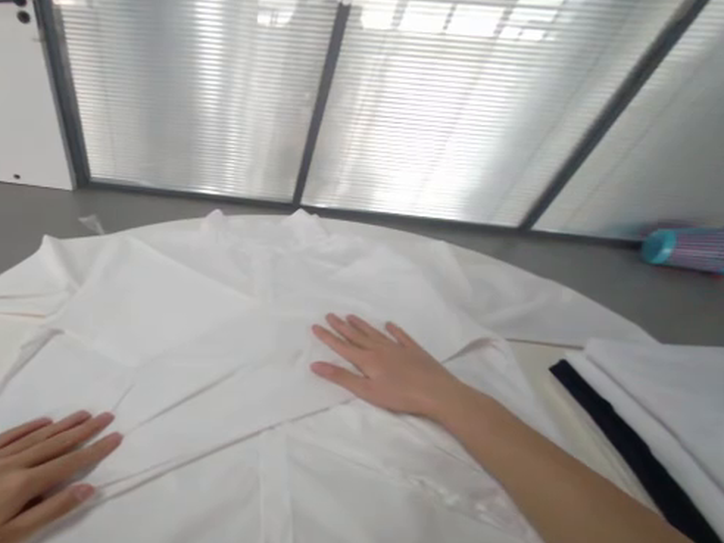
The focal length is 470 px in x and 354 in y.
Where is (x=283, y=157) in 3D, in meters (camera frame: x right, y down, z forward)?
(-0.528, -0.987, 3.086)

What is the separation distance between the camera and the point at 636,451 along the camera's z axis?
1.381 feet

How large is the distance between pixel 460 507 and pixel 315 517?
0.110 metres

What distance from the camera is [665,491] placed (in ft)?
1.298

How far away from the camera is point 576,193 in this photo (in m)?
2.632

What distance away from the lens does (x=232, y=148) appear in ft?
15.792

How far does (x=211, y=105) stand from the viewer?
3788 mm

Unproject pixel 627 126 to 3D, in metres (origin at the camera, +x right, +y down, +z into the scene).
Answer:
(1.162, -0.884, 2.678)

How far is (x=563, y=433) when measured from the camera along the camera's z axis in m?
0.471

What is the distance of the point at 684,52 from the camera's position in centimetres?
276.7

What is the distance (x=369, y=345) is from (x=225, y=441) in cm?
20.1

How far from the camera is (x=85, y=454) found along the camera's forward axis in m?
0.304

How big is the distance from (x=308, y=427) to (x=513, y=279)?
0.419 meters

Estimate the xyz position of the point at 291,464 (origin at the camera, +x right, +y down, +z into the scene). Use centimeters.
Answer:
(-5.5, 20.2, 35.7)

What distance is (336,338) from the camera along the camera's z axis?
50.4 centimetres

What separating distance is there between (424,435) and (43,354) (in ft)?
1.196
